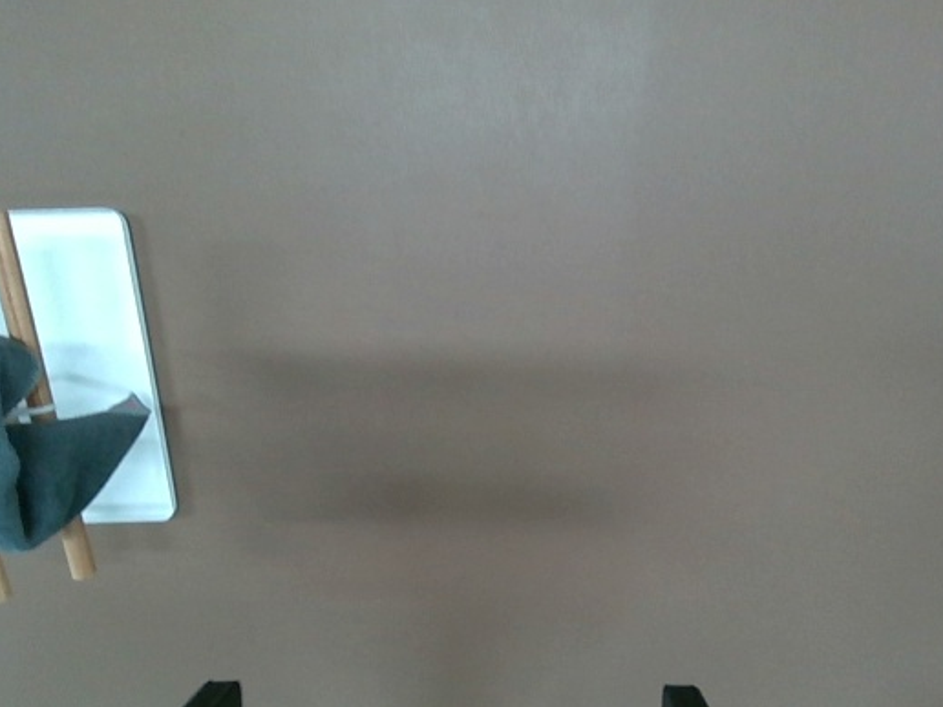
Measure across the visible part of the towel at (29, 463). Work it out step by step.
True span ≈ 11.7 cm
Edges: (29, 349), (29, 548)
Span in the image = 548 − 349 = 199 px
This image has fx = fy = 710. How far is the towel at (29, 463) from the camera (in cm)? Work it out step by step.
Depth = focal length × true span / span in the image = 710 × 11.7 / 199 = 41.7 cm
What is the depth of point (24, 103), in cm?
47.7
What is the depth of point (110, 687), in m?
0.63
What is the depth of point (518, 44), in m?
0.47
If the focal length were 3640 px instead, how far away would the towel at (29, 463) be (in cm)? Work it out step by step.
Depth = focal length × true span / span in the image = 3640 × 11.7 / 199 = 214.0 cm
